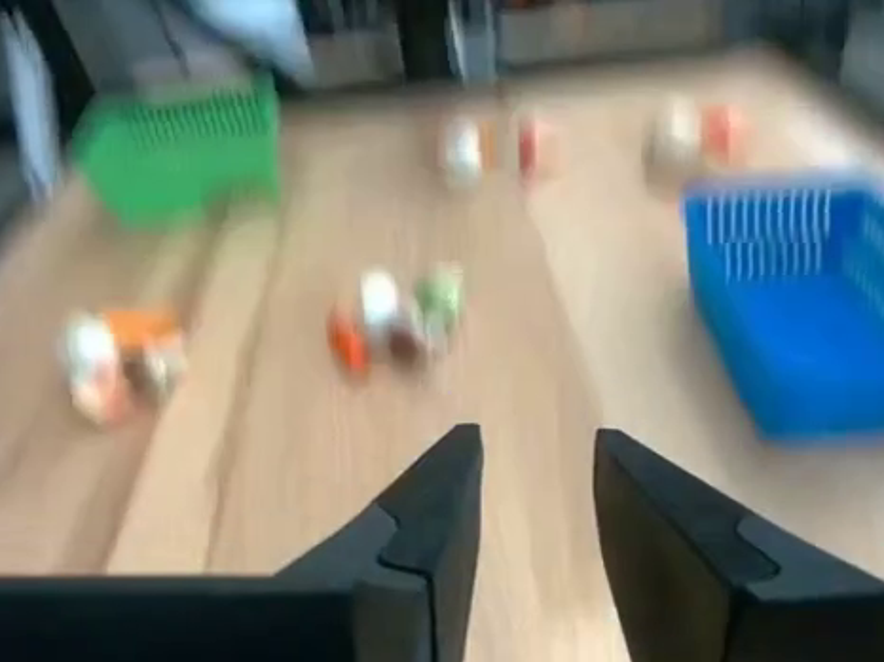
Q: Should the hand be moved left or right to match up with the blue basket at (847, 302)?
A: right
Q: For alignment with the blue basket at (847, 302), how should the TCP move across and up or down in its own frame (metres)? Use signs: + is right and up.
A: 0.197, -0.046
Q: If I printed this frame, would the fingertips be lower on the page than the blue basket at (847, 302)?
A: yes
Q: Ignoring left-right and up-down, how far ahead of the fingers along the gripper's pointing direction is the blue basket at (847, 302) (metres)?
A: 0.243
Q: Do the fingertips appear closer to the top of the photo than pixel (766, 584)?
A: yes
